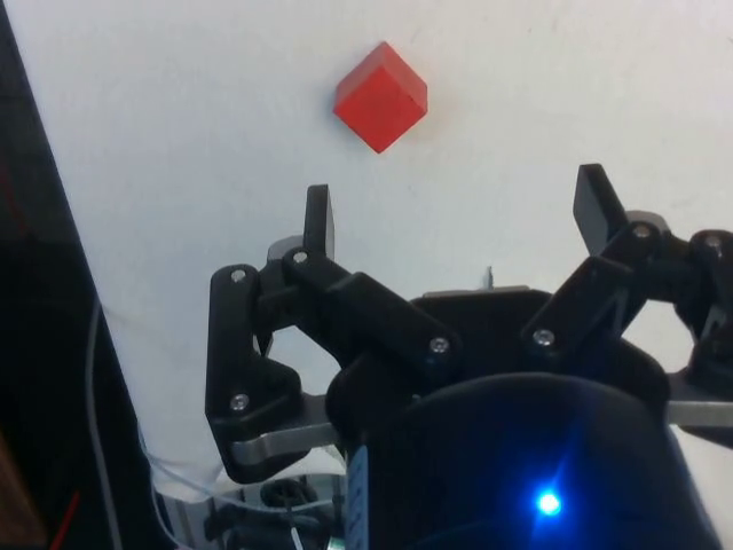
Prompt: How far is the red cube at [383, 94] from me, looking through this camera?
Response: about 48.9 cm

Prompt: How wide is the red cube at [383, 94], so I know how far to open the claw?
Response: about 6.3 cm

